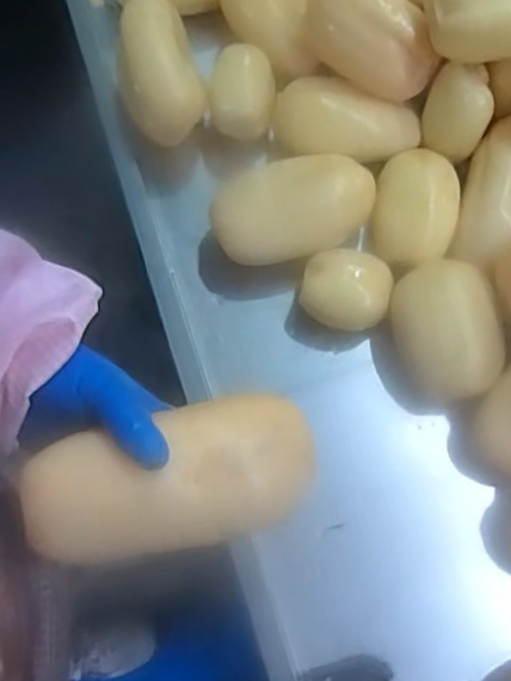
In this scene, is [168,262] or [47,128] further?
[47,128]

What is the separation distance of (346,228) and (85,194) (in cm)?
100.8

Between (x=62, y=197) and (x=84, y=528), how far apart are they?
114.9 centimetres

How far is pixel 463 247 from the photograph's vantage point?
548 mm

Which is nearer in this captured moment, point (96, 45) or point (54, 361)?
point (54, 361)

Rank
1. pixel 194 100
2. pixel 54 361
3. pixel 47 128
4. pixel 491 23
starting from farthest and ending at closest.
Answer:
1. pixel 47 128
2. pixel 194 100
3. pixel 491 23
4. pixel 54 361

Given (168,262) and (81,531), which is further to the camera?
(168,262)

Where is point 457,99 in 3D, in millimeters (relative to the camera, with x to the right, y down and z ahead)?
(165, -196, 531)

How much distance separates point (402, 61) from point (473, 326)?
0.750 ft

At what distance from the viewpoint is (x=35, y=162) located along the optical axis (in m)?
1.39

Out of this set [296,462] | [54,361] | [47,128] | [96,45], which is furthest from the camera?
[47,128]

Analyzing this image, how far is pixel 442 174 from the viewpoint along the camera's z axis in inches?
21.21

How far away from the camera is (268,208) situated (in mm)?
527

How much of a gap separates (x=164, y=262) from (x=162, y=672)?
875 mm

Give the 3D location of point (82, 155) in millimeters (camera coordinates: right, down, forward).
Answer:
(-353, -382, 1406)

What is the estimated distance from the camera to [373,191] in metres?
0.55

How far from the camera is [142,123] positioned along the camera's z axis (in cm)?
59.5

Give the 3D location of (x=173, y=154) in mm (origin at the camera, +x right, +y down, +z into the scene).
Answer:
(-79, -181, 657)

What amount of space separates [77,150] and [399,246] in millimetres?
1030

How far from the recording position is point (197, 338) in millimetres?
567

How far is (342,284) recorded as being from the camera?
1.715ft

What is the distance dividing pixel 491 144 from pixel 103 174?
1.02 metres

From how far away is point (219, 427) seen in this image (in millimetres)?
408
